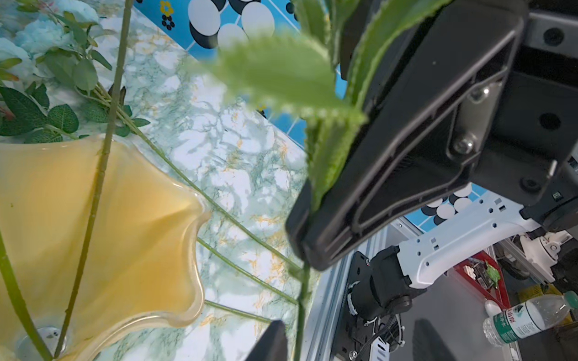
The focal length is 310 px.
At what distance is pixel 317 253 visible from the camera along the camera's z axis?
0.252 feet

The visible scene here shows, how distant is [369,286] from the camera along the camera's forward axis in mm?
527

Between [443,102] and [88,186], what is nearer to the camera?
[443,102]

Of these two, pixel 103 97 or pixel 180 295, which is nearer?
pixel 180 295

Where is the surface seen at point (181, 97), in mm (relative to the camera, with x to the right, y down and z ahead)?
(-202, -154, 640)

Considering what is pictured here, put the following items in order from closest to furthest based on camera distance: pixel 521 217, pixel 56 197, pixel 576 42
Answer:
pixel 576 42
pixel 56 197
pixel 521 217

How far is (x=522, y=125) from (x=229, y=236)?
47.3 centimetres

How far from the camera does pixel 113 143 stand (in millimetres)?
246

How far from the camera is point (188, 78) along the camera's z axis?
2.247ft

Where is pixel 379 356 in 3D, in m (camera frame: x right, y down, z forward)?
(0.166, 0.293, 0.541)

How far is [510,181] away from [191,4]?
2.620ft

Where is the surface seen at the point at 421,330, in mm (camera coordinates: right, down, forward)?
(37, 39, 81)

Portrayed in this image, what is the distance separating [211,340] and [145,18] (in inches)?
24.87

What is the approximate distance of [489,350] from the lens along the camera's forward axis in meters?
0.700

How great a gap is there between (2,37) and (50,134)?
0.134 metres

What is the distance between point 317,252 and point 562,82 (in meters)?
0.092

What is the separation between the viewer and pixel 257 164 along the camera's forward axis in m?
0.651

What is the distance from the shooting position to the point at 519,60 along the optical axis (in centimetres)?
8.8

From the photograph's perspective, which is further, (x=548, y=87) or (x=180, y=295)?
(x=180, y=295)

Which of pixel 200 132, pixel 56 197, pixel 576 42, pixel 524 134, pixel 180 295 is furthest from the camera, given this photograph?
pixel 200 132

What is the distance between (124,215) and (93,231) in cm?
2.8

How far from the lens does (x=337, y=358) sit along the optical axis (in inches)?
19.78

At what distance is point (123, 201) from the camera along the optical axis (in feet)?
0.856
